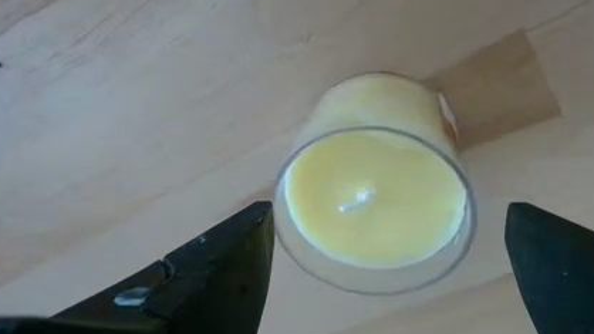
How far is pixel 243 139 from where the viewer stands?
16.0cm

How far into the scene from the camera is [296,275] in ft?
0.611

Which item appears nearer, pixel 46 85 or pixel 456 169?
pixel 456 169

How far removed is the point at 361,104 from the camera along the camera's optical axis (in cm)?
12.1

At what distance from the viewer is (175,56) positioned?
15.0 centimetres

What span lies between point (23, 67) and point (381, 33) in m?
0.122

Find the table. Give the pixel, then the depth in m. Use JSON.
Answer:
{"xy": [101, 71], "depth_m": 0.158}

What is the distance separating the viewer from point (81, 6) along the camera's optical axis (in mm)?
148

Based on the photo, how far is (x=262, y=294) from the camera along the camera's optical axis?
0.325 ft

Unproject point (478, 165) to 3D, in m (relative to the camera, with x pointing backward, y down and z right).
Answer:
(-0.145, 0.000, 0.059)

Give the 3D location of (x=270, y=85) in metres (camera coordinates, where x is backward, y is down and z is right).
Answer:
(-0.148, -0.026, -0.008)

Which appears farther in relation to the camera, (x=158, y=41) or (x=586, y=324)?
(x=158, y=41)

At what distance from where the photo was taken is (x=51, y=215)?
0.648ft

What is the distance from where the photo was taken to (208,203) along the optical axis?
177 millimetres

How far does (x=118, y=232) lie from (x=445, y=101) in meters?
0.138

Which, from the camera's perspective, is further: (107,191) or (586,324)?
(107,191)

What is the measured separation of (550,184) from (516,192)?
0.011 metres
